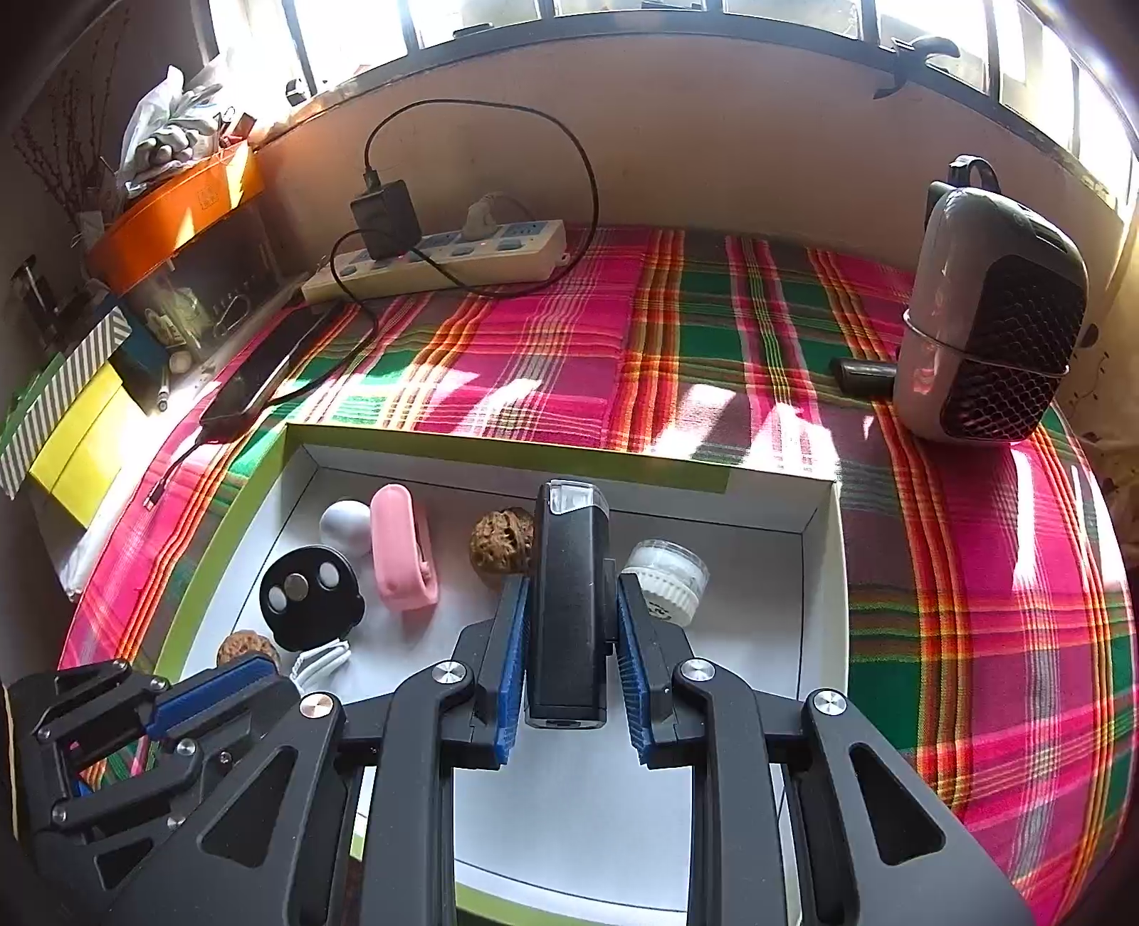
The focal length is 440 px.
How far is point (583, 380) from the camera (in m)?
0.228
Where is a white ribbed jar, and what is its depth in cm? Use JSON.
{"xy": [670, 573], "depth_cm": 12.5}
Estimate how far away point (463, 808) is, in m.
0.110
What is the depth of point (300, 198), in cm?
38.2
